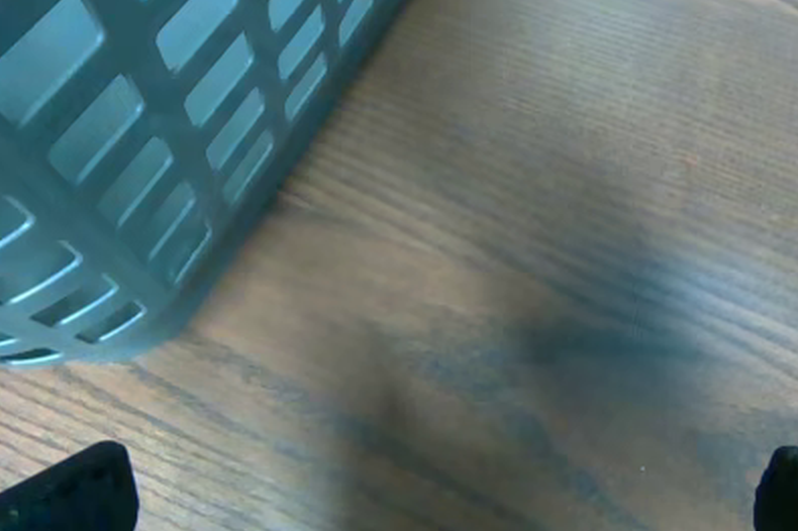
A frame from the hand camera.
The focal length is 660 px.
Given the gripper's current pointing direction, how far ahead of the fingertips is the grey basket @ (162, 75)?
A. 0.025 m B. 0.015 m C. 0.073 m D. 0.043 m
C.
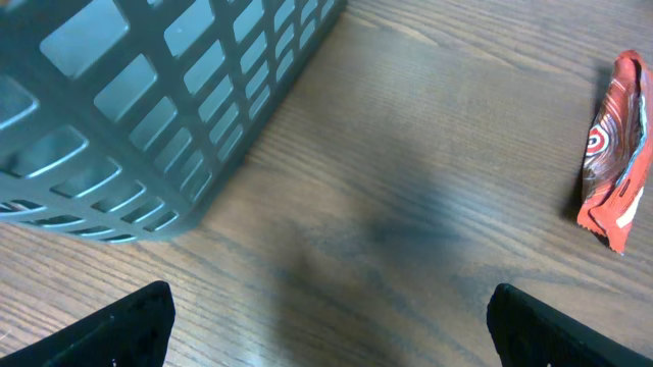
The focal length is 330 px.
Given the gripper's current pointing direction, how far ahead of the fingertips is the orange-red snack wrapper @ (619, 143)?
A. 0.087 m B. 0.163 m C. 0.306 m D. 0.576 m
B.
